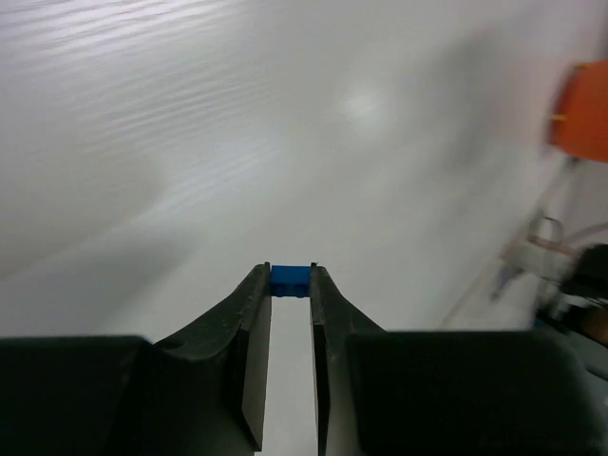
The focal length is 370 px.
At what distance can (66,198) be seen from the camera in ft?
0.447

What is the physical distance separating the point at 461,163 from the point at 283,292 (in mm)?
302

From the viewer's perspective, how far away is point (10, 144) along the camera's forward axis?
0.120 meters

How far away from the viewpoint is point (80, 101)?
12.9cm

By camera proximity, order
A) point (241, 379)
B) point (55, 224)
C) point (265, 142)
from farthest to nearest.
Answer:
point (265, 142) > point (55, 224) > point (241, 379)

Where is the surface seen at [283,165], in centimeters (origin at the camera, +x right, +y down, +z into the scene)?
(-1.3, -3.5, 20.7)

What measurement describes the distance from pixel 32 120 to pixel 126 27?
0.046 meters

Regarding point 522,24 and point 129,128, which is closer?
point 129,128

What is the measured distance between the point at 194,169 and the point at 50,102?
0.059 m

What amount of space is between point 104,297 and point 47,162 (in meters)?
0.061

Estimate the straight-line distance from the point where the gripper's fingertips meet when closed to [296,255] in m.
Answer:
0.093

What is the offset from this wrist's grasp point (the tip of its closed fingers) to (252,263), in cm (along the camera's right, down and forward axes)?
(-2.5, 0.2, 6.7)

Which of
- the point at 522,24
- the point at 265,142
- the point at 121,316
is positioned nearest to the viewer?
the point at 121,316

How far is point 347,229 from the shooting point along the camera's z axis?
27.2 cm

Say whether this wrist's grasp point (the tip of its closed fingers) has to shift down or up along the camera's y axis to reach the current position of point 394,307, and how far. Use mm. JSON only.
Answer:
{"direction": "down", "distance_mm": 62}

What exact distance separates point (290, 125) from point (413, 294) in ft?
0.886

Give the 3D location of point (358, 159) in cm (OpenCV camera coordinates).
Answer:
(3.5, -4.7, 25.4)

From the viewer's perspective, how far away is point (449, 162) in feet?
1.174

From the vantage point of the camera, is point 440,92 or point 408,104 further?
point 440,92

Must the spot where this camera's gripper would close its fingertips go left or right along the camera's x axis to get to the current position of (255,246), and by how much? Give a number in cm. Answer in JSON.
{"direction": "left", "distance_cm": 2.3}

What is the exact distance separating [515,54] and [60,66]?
1.368 feet

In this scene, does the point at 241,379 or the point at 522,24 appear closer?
the point at 241,379

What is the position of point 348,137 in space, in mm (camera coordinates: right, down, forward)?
(26, -58, 238)

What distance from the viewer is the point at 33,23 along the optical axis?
0.374ft

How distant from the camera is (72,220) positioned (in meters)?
0.141

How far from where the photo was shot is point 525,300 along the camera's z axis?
3.158 ft

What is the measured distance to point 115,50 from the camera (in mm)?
131
